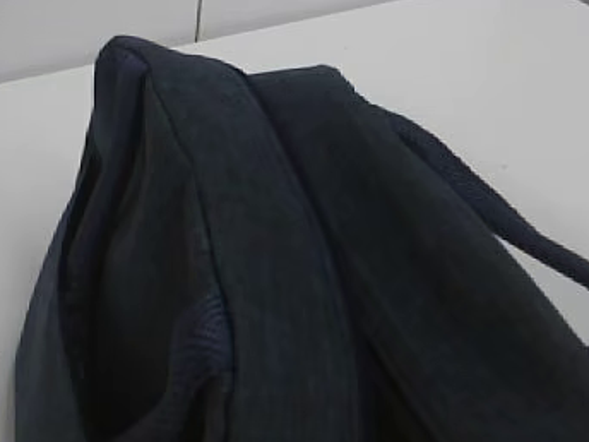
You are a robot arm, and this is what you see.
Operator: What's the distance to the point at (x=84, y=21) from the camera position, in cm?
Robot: Maybe 60.6cm.
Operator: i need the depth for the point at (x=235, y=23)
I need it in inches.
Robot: I'd estimate 27.1in.
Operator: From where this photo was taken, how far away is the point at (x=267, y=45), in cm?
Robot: Its depth is about 66.5cm.
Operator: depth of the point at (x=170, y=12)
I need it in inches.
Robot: Roughly 25.5in.
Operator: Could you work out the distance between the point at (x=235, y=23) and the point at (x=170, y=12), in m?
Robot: Around 0.065m.
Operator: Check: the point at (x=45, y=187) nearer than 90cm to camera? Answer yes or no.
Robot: yes
